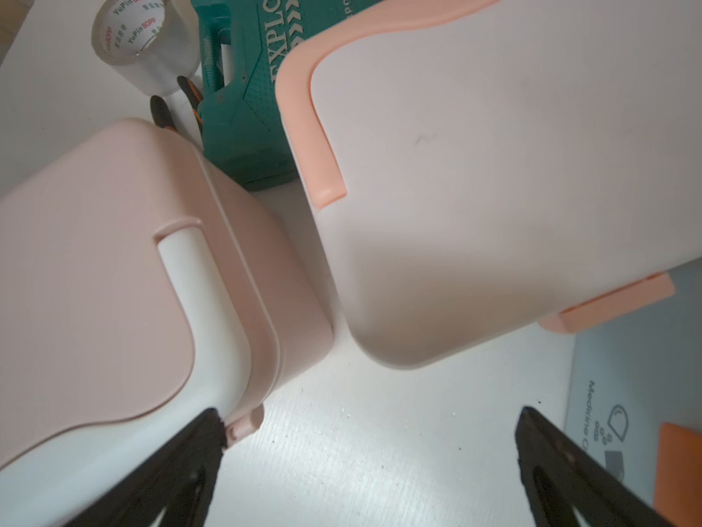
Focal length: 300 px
Query: I want to know how far the spot at 484,121 is from the camera.
[A] 0.121 metres [B] 0.083 metres
Result: A
Query: Give me the range from the camera to the spot at 496,175.
[A] 0.240 metres [B] 0.494 metres [C] 0.117 metres
Result: C
Query: How far into the scene is the spot at 90,295, counting from the camera?
[A] 0.229 metres [B] 0.140 metres
Result: B
Query: Please give distance of the spot at 202,311 from the spot at 90,295.
[A] 0.106 metres [B] 0.055 metres
Result: B
Query: How far away does the spot at 496,334 sit from the point where this was shot?
[A] 0.059 metres [B] 0.114 metres
Result: B
